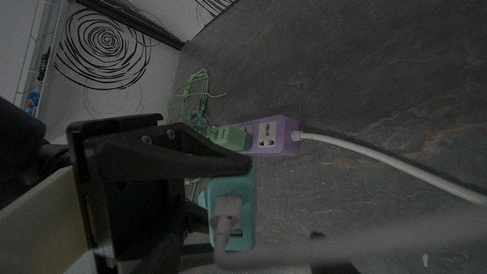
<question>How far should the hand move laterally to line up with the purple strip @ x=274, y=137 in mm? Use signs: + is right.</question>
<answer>45</answer>
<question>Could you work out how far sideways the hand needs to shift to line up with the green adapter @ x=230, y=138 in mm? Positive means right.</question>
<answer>-15</answer>
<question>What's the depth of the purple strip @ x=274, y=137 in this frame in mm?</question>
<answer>260</answer>
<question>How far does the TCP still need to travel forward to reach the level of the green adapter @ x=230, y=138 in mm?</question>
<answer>176</answer>
